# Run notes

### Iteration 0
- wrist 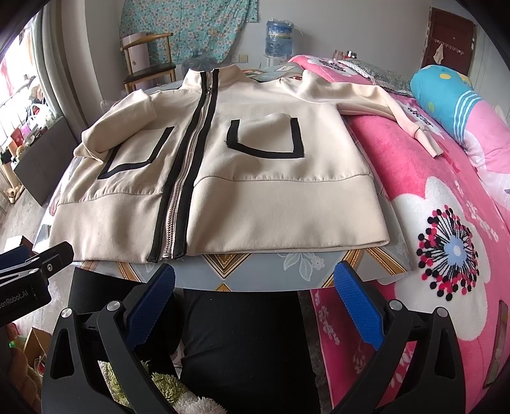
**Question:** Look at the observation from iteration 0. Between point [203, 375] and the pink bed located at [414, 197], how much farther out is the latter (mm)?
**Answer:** 50 mm

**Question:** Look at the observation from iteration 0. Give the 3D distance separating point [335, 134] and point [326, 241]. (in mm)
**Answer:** 179 mm


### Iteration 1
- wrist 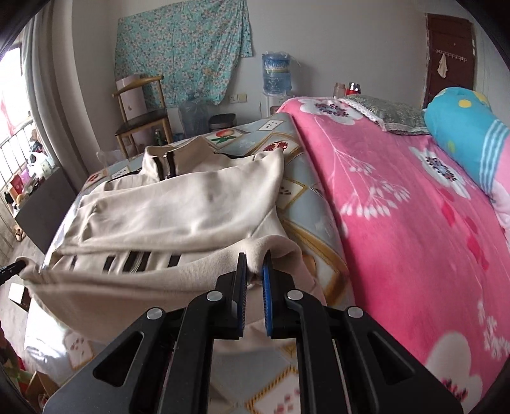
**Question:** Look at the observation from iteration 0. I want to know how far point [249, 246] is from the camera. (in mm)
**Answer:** 183 mm


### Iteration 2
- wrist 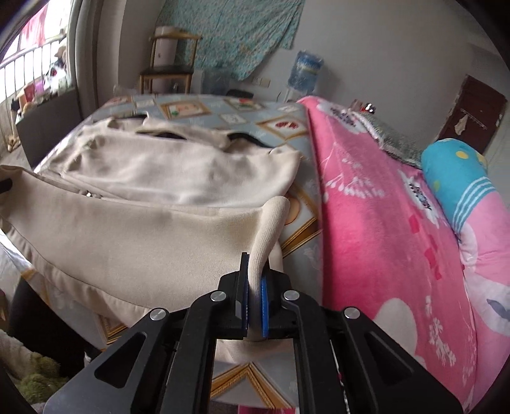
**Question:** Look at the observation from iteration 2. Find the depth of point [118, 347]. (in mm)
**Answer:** 43 mm

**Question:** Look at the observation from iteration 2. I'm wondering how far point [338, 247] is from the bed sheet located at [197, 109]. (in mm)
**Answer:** 509 mm

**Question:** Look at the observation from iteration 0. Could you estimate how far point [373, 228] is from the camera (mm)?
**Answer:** 179 mm

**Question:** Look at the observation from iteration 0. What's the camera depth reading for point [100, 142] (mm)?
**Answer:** 257 mm

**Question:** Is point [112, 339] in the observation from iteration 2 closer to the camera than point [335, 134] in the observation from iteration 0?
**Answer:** Yes

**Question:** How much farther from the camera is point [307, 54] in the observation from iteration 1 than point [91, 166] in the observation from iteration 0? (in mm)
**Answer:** 1123 mm

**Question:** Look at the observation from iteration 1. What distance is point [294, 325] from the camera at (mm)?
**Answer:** 63 mm

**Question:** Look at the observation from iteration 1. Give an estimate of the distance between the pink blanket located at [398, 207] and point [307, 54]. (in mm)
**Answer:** 1899 mm

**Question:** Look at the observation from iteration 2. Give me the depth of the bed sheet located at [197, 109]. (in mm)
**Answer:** 500 mm

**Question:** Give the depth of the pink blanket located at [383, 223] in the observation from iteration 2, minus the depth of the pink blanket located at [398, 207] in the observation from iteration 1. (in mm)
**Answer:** 40 mm

